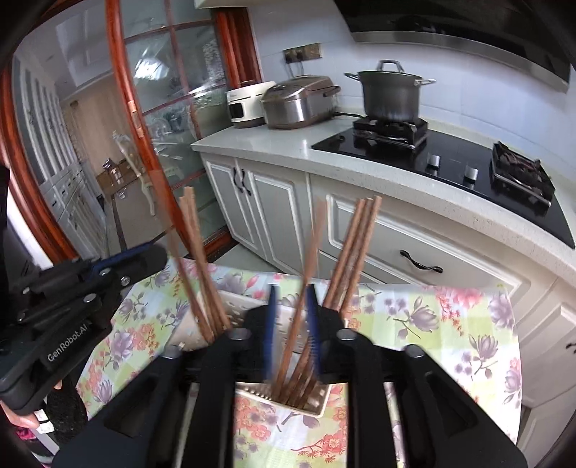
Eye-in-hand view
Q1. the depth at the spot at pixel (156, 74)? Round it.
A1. 81 cm

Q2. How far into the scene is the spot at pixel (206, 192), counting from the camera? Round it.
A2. 143 cm

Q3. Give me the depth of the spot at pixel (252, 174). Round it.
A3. 84 cm

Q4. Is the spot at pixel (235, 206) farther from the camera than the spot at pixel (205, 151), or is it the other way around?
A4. the spot at pixel (235, 206)

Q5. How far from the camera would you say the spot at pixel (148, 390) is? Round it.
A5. 5 cm

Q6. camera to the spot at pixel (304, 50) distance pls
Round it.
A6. 85 cm

